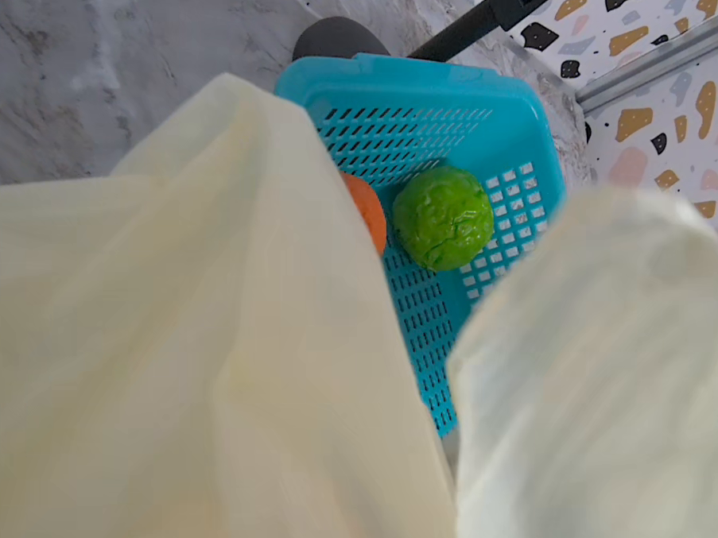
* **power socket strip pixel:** power socket strip not visible
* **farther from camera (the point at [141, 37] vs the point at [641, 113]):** the point at [641, 113]
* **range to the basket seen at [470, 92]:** 346 mm
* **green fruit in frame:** true
